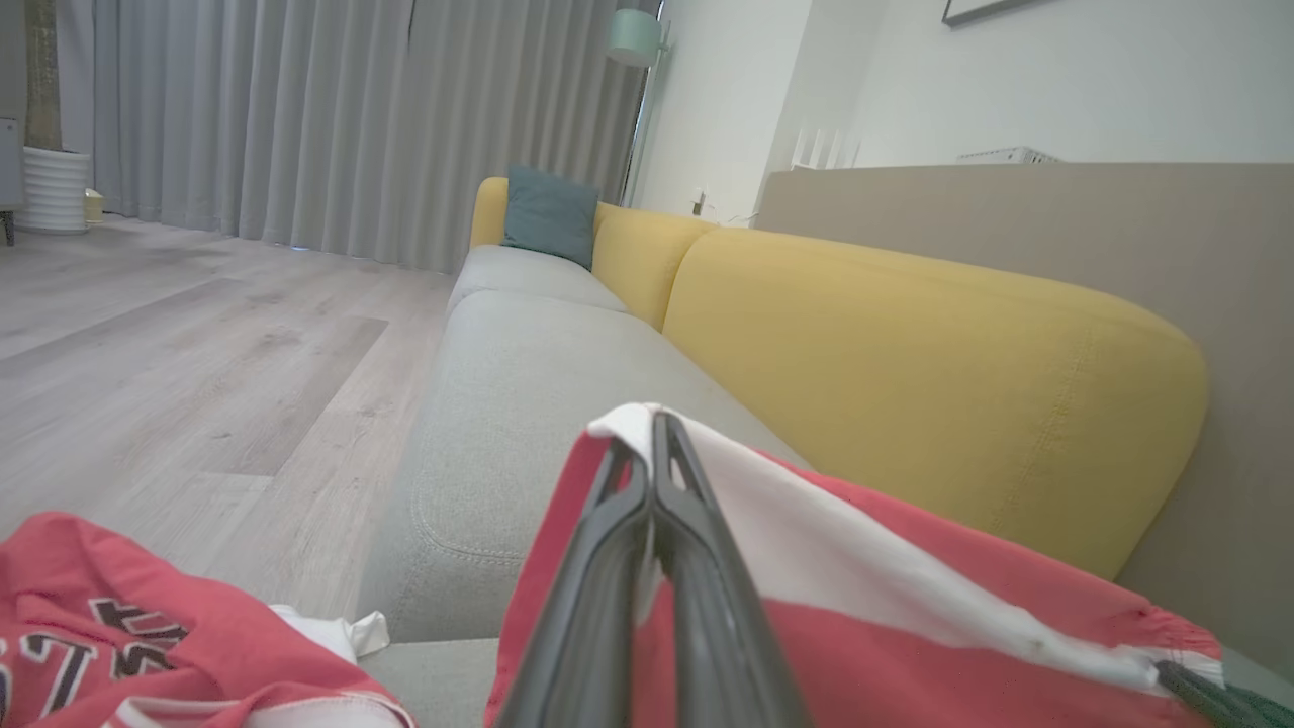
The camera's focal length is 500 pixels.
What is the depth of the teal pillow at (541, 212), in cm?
245.0
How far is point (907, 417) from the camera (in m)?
0.65
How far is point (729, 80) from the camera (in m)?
2.08
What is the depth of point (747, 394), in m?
1.01
